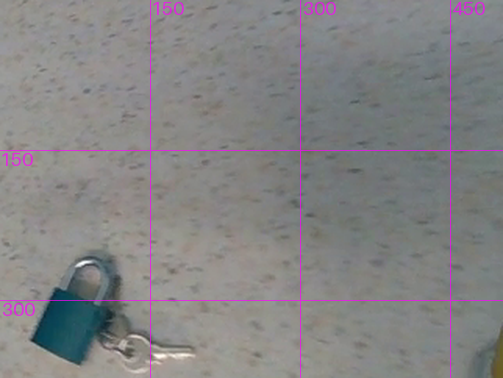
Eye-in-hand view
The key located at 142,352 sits 17cm from the gripper's fingertips.
